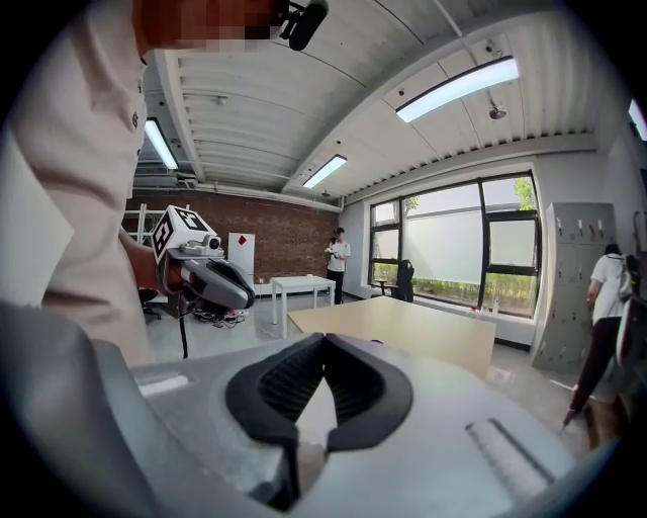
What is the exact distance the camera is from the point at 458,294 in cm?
233.5

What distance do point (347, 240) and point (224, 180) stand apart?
149.42 inches

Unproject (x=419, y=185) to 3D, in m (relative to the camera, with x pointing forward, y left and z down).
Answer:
(2.620, -1.933, -1.474)

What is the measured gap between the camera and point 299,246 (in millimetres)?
4292

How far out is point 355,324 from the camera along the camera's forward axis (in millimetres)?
848

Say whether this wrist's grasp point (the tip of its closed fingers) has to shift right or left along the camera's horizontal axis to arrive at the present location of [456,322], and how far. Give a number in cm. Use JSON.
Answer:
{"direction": "right", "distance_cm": 86.6}

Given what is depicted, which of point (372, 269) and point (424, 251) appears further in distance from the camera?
point (372, 269)

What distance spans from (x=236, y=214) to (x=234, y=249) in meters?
1.085

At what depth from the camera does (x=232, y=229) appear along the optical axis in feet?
11.039

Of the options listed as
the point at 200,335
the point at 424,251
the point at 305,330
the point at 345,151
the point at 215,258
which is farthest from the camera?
the point at 424,251

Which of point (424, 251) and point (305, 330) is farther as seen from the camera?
point (424, 251)

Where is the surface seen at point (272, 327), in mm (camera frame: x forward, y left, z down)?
(2251, 816, 1102)

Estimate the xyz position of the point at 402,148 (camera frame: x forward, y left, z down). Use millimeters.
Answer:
(2002, -1294, -1799)

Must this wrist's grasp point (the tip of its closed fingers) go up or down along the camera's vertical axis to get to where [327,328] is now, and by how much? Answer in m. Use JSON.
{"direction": "down", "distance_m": 0.330}

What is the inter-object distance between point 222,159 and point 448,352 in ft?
13.078

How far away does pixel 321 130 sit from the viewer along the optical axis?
1.820m

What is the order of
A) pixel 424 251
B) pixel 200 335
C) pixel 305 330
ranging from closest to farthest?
pixel 305 330, pixel 200 335, pixel 424 251

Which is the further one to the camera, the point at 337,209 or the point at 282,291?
the point at 337,209

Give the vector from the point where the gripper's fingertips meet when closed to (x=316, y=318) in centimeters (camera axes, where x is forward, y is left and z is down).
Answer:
(81.9, 3.5, 32.5)

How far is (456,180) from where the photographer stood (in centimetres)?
210.7

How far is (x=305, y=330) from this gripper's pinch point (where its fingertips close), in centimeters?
73.4

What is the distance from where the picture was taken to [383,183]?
3.221 metres

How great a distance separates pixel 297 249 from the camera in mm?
4267

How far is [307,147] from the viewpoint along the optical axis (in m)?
2.241

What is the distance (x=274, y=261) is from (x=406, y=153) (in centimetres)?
379.8

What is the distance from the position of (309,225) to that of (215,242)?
4.294 metres

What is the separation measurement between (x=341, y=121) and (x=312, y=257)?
351.6 centimetres
